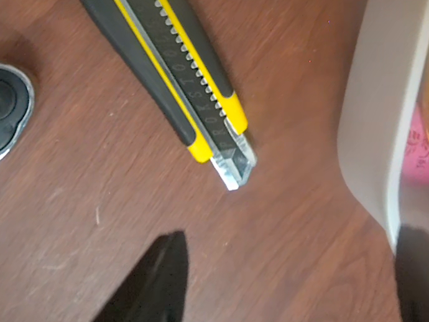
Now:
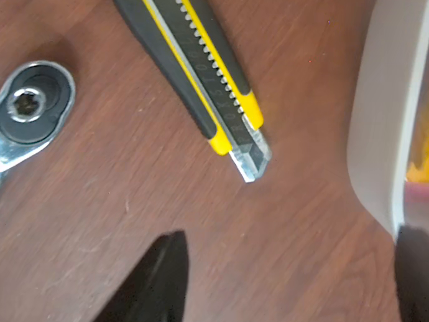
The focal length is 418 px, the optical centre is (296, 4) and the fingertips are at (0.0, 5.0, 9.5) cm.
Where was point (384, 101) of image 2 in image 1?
[379, 96]
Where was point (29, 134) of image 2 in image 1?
out of view
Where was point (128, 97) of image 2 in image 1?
[97, 100]
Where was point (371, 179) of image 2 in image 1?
[365, 179]
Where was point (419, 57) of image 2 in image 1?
[421, 43]
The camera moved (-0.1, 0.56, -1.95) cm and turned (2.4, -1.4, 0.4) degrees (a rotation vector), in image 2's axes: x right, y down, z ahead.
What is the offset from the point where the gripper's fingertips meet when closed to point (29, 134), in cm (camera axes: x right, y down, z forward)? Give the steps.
Match in image 1: out of view, so can't triangulate
Depth by eye ~ 17.4 cm
Right of the camera ~ -11.1 cm
Down from the camera ~ 5.0 cm
From the fingertips = (right, down, depth) - fingertips = (-11.1, 5.0, 17.4) - (0.0, 5.0, 9.5) = (-11.1, 0.0, 7.9) cm
Between the fingers? no
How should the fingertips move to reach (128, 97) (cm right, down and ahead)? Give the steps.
Match in image 1: (97, 100)
Lens distortion: small
Without the rotation = (97, 100) rotated by (-2.4, 1.4, -0.4) degrees = (108, 119)
Disparity in y = 119 - 97 = 22 px
Pixels from centre = 119 - 4 = 115 px
Depth = (focal length * move down - pixels from centre * move ahead) / disparity = (418 * 0.56 - 115 * (-1.95)) / 22 = (234.08 - (-224.25)) / 22 = 458.33 / 22 = 20.8 cm
Right of the camera ~ -8.4 cm
Down from the camera ~ 4.3 cm
From the fingertips = (right, down, depth) - fingertips = (-8.4, 4.3, 20.8) - (0.0, 5.0, 9.5) = (-8.4, -0.7, 11.3) cm
Between the fingers? no
